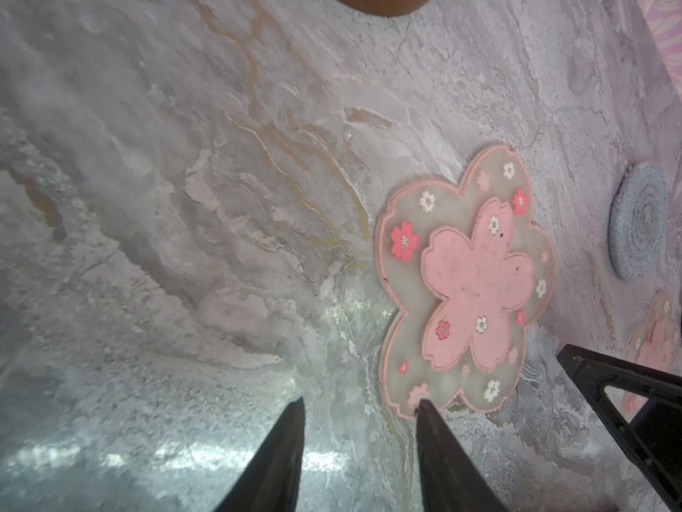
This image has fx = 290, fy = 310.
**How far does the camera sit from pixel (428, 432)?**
The camera is 3.0 inches from pixel (428, 432).

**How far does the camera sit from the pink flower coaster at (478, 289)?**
The camera is 6.6 inches from the pink flower coaster at (478, 289).

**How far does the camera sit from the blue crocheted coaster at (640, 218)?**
The camera is 9.5 inches from the blue crocheted coaster at (640, 218).

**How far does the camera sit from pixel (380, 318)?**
The camera is 5.5 inches from pixel (380, 318).

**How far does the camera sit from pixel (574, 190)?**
The camera is 8.0 inches from pixel (574, 190).

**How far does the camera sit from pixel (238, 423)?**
The camera is 4.6 inches from pixel (238, 423).

